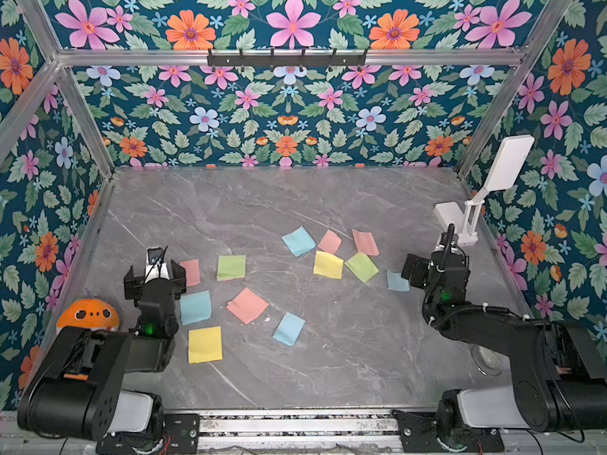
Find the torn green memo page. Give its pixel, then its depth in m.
(360, 264), 1.006 m
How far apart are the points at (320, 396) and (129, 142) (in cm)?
91.0
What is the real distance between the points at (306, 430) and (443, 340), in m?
0.39
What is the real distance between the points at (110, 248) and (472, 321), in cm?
88.7
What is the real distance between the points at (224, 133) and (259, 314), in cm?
56.5
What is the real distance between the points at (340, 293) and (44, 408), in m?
0.69
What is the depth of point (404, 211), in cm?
112.1
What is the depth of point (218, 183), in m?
1.19
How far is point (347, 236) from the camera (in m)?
1.06
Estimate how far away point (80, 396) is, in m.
0.44
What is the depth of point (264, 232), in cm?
107.0
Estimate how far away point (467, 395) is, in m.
0.64
